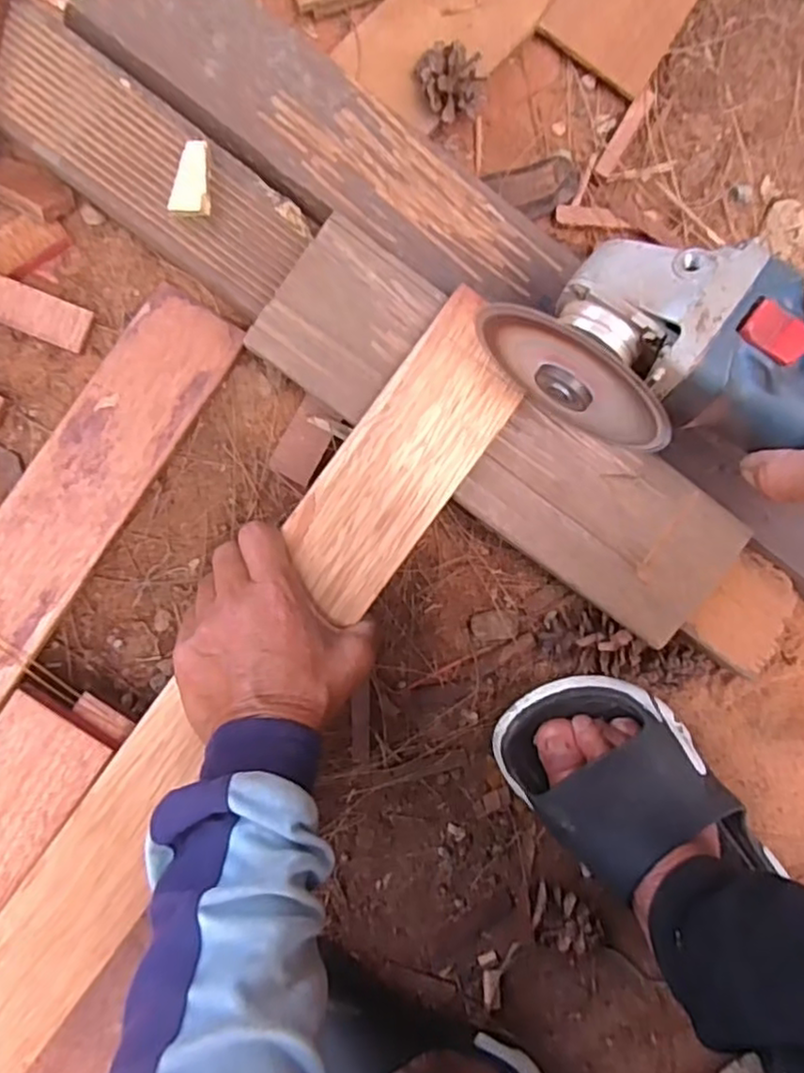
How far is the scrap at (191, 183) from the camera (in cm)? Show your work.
Endpoints: (189, 140), (189, 216)
True size ≈ 4.3 cm
Size in the image = 216 - 140 = 76 px
Focal length ≈ 660 px
Depth = focal length · true size / size in the image = 660 · 4.3 / 76 = 37.3 cm
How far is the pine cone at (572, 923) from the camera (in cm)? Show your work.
Endpoints: (532, 907), (604, 939)
True size ≈ 5.3 cm
Size in the image = √((604 - 532)² + (939 - 907)²) = 79 px
Depth = focal length · true size / size in the image = 660 · 5.3 / 79 = 44.3 cm
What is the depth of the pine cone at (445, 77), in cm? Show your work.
Endpoints: (450, 42), (450, 124)
True size ≈ 5.0 cm
Size in the image = 124 - 42 = 82 px
Depth = focal length · true size / size in the image = 660 · 5.0 / 82 = 40.2 cm
